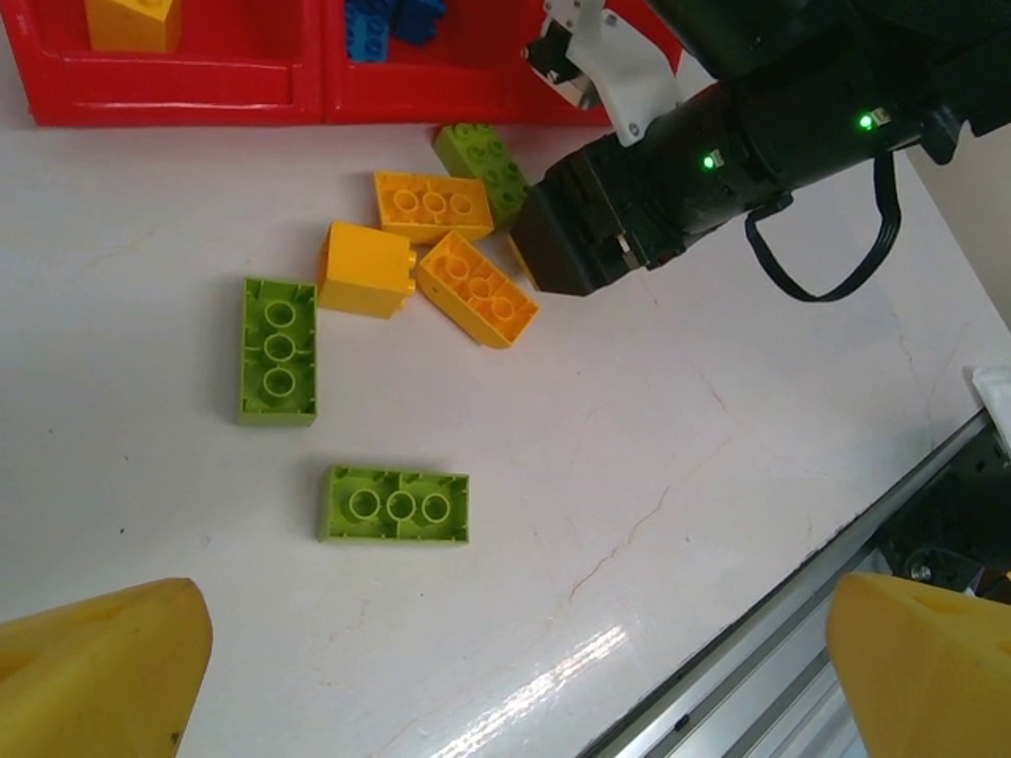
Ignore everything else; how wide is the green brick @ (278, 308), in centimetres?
Around 3.0 cm.
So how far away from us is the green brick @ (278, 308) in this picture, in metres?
Around 0.276 m.
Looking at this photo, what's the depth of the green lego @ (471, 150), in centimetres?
Around 35.3 cm.
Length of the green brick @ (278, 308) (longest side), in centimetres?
Around 6.5 cm.
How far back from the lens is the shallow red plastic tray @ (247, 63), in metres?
Around 0.279 m.
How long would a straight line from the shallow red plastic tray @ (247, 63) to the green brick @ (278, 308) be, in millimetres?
Around 113 mm.
